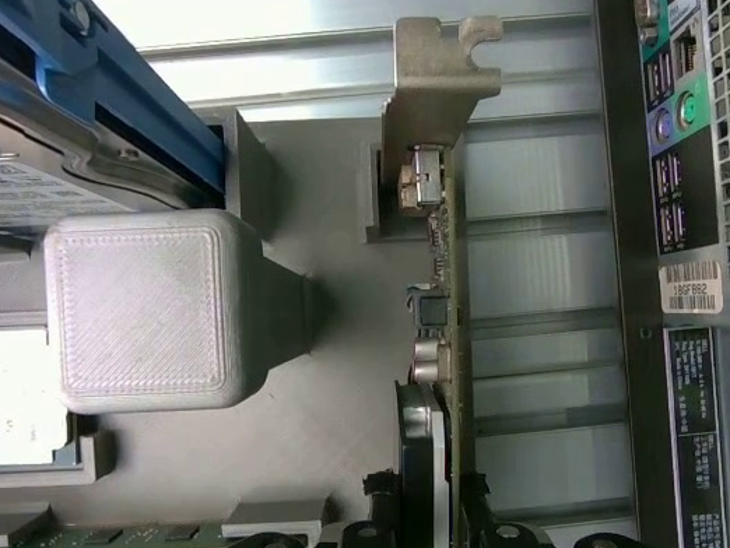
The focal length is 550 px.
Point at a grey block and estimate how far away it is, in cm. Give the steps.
Location: (150, 311)
Opposite edges: (176, 212), (187, 410)
Size in pixels = √((187 − 176)² + (410 − 212)²) = 198 px
Physical size ≈ 2.8 cm
Depth = focal length × physical size / size in pixels = 550 × 2.8 / 198 = 7.8 cm
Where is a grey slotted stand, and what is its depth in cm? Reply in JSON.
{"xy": [374, 192], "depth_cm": 17.7}
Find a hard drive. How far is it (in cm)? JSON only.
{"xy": [23, 192], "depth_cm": 14.2}
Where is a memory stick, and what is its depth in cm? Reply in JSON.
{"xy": [94, 537], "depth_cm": 20.2}
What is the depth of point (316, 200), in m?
0.217
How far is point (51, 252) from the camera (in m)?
0.077
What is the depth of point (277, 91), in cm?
22.0
